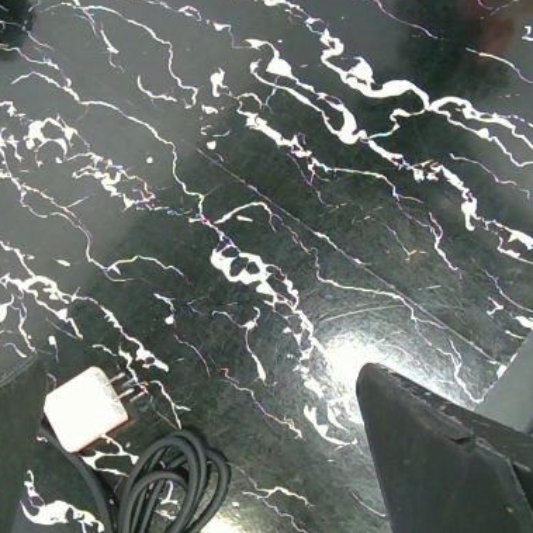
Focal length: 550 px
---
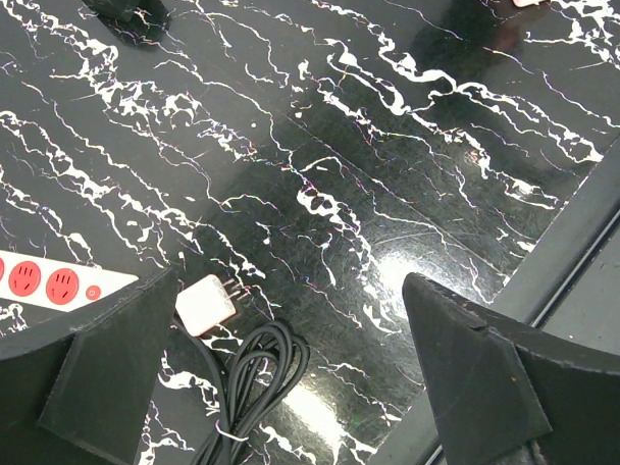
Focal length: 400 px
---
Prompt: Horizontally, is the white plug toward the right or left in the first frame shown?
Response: left

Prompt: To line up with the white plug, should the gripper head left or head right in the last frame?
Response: left

